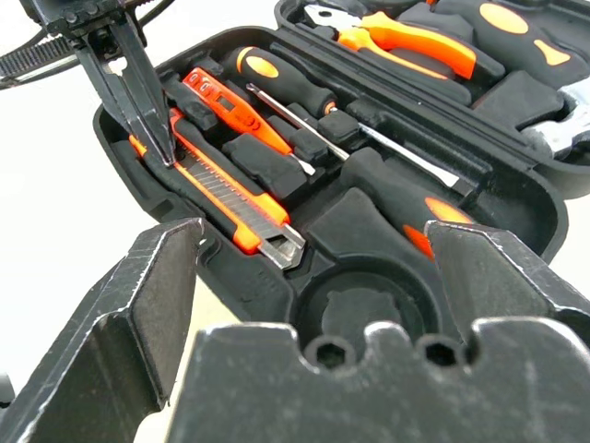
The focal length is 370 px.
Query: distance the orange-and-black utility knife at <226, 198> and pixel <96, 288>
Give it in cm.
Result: 12.9
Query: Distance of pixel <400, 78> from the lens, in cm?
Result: 21.3
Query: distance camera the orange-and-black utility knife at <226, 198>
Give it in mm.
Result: 190
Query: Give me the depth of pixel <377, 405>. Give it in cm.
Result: 4.0
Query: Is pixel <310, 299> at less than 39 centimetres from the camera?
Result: yes
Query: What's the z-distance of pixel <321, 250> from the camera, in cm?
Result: 16.7
